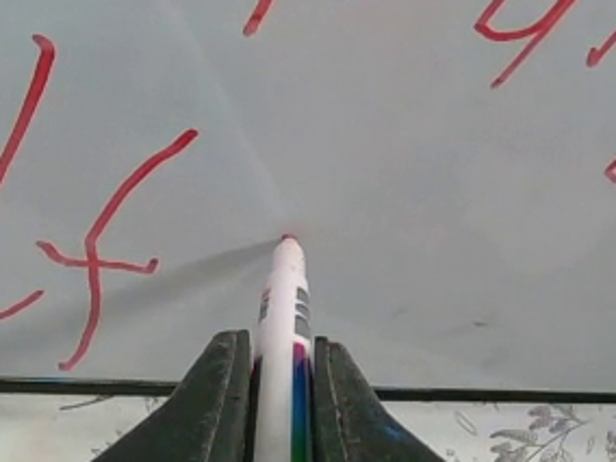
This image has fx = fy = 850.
Given 56 centimetres, is the whiteboard located at (525, 250) nearer the camera than that? Yes or no?
yes
Which one's nearer, pixel (486, 430) or the marker located at (285, 311)? Use a full sentence.
In the comparison between pixel (486, 430) and the marker located at (285, 311), the closer to the camera is the marker located at (285, 311).
Pixel (387, 430) closer than 5.3 centimetres to the lens? Yes or no?
no
How far would I have to move to get from the whiteboard located at (525, 250) to the marker located at (285, 311) in a straight line? Use a full sentence.
The vector from the whiteboard located at (525, 250) to the marker located at (285, 311) has a length of 10.8 centimetres.
Which of these is closer to the viewer: pixel (252, 391) or pixel (324, 202)? Use a full sentence.
Between pixel (324, 202) and pixel (252, 391), the nearer to the camera turns out to be pixel (252, 391).
What depth would a depth sensor at the camera report for pixel (426, 228)? Tell me briefly.
Along the camera's viewing axis, pixel (426, 228) is 22.8 centimetres out.
